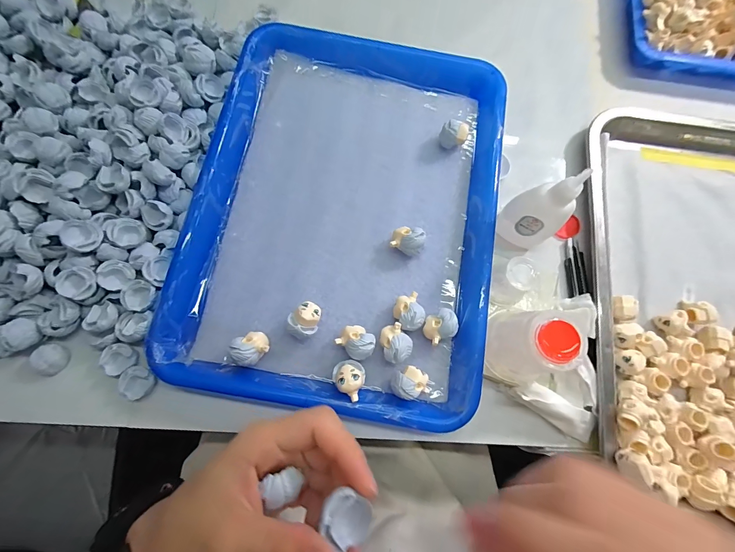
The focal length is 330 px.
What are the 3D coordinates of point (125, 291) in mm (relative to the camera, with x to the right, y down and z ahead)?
(-185, 12, 249)

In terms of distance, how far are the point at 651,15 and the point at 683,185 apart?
0.175m

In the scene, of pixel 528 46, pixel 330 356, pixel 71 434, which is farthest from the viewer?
pixel 71 434

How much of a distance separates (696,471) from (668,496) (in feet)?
0.128

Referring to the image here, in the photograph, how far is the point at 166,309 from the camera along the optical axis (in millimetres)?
246

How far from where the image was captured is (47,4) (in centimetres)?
30.2

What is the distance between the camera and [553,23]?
37.1 centimetres

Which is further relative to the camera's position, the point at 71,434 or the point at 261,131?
the point at 71,434

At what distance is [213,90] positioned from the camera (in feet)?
1.012

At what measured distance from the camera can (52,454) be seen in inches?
23.27

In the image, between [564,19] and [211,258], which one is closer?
[211,258]

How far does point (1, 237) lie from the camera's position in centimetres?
23.3

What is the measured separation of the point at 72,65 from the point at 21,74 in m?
0.043

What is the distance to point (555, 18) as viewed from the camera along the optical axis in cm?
37.1

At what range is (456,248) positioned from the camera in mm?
288

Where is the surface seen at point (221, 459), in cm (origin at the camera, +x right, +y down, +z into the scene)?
(-7.4, 9.3, 16.5)

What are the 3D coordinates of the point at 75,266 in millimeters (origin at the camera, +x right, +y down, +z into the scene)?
(-216, -7, 241)

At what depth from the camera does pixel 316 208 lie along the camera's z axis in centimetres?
29.4

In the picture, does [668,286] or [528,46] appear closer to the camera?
[668,286]

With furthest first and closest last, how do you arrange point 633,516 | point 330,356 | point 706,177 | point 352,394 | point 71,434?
point 71,434, point 706,177, point 330,356, point 352,394, point 633,516

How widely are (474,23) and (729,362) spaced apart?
1.349 ft

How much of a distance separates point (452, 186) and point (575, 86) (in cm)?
19.2

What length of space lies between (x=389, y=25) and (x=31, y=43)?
1.122ft
